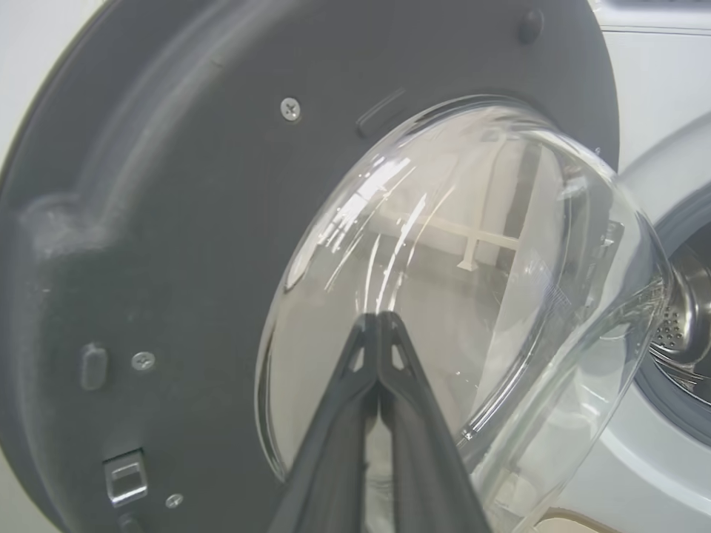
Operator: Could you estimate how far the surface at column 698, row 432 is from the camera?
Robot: 37.5cm
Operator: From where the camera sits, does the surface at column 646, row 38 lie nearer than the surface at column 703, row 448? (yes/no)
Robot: yes
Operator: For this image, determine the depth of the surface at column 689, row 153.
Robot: 31.8cm
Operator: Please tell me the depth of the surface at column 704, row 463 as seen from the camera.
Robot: 37.6cm
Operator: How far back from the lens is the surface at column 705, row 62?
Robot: 28.6cm
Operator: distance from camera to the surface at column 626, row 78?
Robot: 32.4cm
